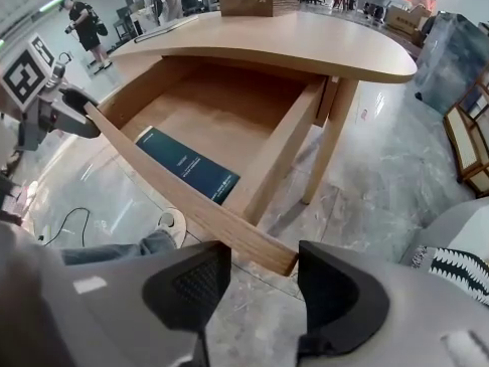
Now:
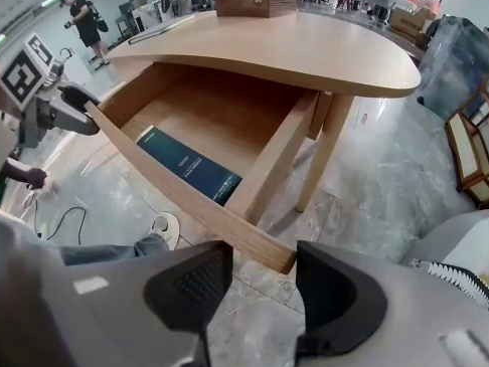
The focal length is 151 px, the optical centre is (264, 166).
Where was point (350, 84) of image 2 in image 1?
[355, 70]
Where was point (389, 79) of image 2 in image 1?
[390, 66]
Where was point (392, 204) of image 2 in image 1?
[395, 195]
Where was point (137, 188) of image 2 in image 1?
[141, 187]
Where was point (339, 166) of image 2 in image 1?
[342, 160]
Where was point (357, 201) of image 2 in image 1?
[361, 193]
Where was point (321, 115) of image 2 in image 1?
[327, 102]
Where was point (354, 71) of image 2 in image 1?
[358, 60]
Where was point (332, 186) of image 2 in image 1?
[336, 179]
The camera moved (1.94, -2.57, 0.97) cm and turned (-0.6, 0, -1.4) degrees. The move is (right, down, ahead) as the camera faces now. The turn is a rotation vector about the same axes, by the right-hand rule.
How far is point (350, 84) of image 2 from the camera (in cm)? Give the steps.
Match in image 1: (355, 70)
Lens distortion: too large to triangulate
Estimated depth: about 12.0 cm
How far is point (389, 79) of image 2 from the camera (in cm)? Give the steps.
Match in image 1: (390, 66)
Lens distortion: too large to triangulate
Estimated depth: about 12.5 cm
